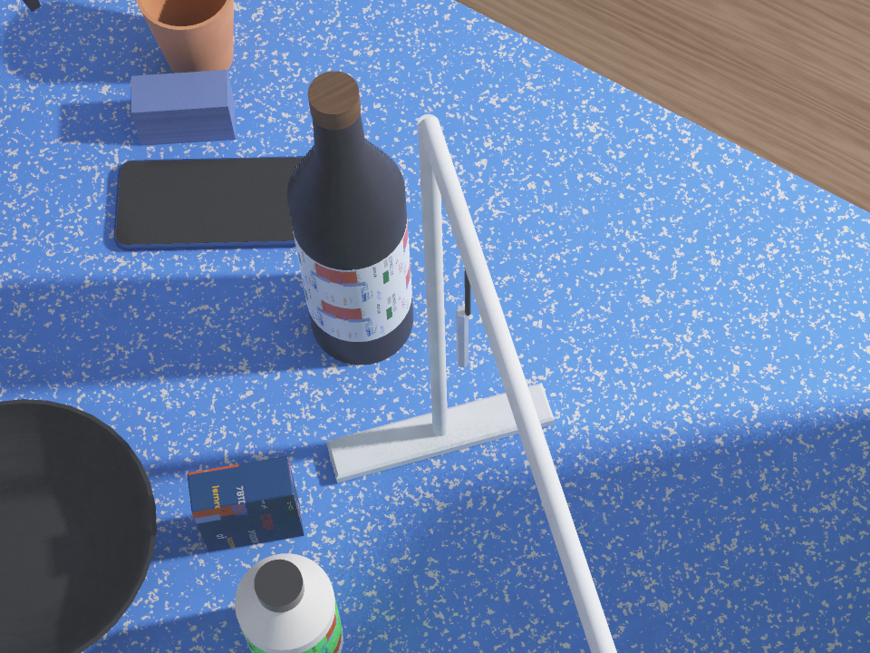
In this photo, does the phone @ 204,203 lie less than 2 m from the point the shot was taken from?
Yes
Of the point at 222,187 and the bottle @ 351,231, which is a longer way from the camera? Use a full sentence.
For the point at 222,187 versus the bottle @ 351,231, the deeper object is the point at 222,187.
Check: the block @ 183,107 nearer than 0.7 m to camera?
No
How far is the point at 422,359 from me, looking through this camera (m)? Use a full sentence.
As far as I can tell, the point at 422,359 is 1.26 m from the camera.
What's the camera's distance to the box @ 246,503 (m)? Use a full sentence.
The camera sees the box @ 246,503 at a depth of 1.13 m.
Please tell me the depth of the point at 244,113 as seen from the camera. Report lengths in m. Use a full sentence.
The photo places the point at 244,113 at a depth of 1.36 m.
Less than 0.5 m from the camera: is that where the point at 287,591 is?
No
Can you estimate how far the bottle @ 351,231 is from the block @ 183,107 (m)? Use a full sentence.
The distance from the block @ 183,107 to the bottle @ 351,231 is 0.28 m.
